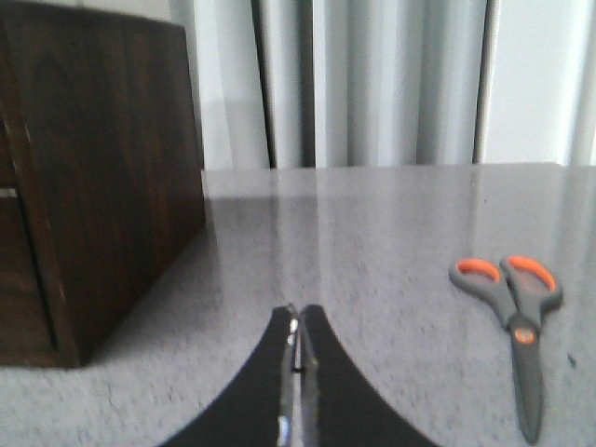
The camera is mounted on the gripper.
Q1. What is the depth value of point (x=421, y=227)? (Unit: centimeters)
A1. 47.3 centimeters

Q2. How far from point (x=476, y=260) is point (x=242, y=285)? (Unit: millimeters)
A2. 192 millimeters

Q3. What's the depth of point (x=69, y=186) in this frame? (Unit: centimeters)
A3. 26.4 centimeters

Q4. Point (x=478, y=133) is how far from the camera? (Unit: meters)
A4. 0.714 meters

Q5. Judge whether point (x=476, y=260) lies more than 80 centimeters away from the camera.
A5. no

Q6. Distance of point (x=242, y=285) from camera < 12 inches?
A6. no

